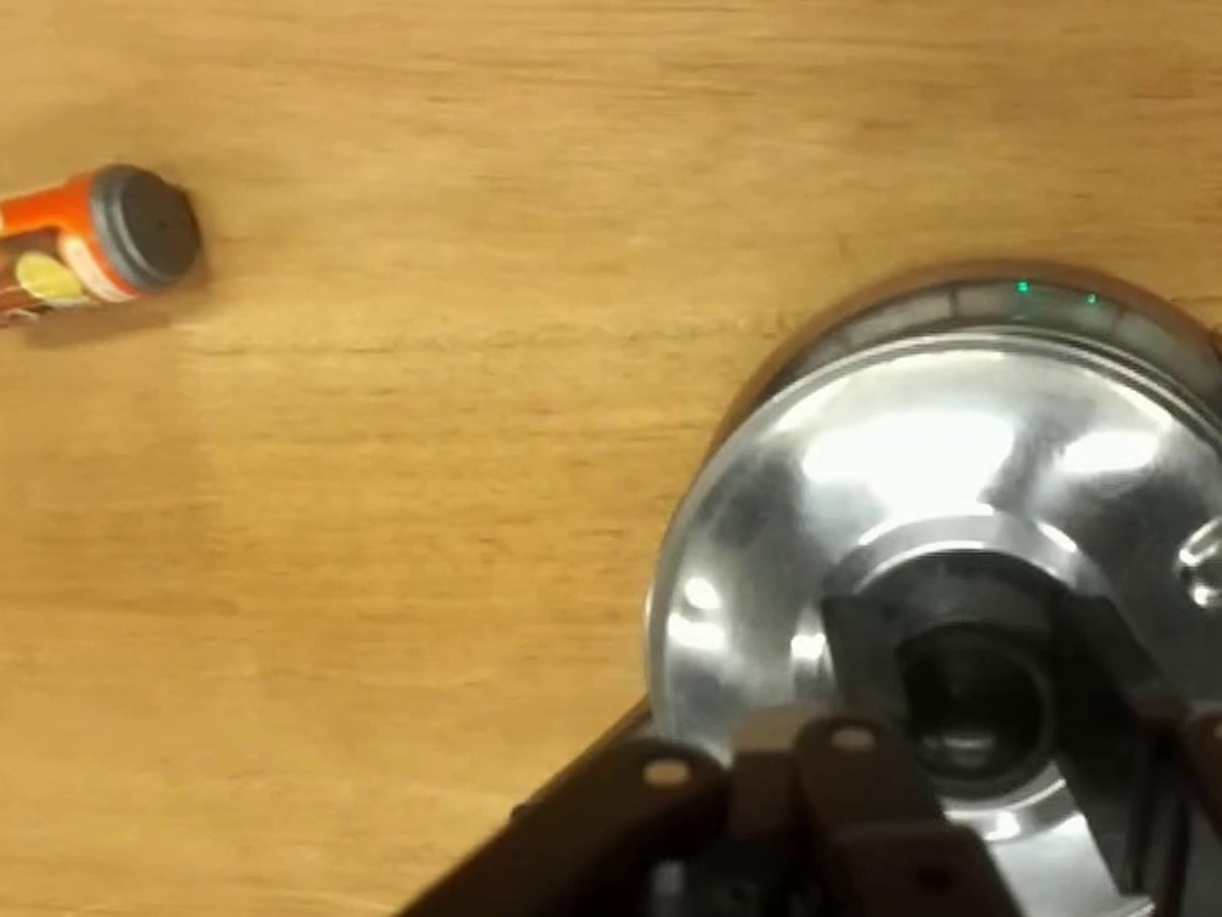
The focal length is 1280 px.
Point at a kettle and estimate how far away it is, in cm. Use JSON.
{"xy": [1032, 307], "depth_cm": 18.4}
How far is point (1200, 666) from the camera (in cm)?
18.0
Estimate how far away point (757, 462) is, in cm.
18.6
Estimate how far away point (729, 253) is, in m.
0.28
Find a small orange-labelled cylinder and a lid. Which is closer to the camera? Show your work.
Small orange-labelled cylinder: pixel (58, 251), depth: about 28.0 cm
Lid: pixel (936, 441), depth: about 18.0 cm
Depths: 18.0 < 28.0
Closer to the camera: lid
